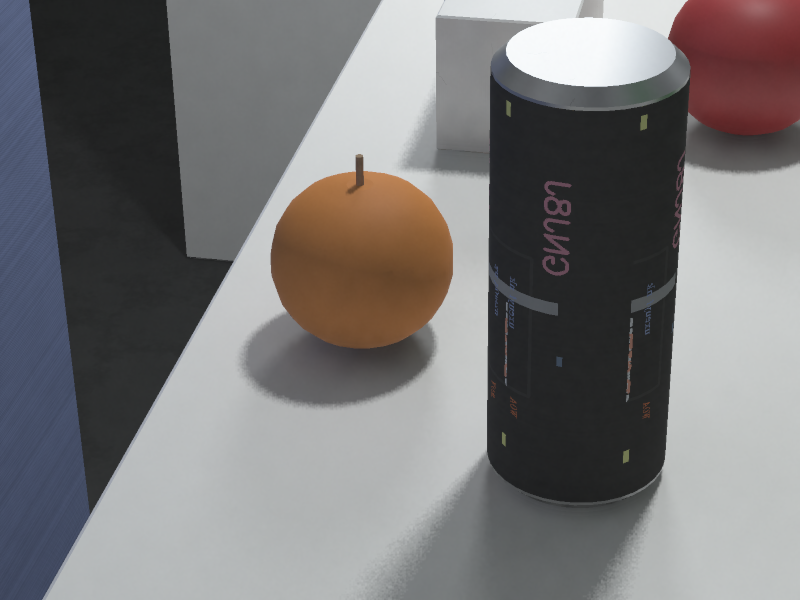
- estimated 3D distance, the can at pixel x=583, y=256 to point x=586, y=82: 48 mm.
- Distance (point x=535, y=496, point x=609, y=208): 98 mm.
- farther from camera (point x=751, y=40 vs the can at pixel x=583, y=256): Point x=751, y=40.
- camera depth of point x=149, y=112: 2533 mm.
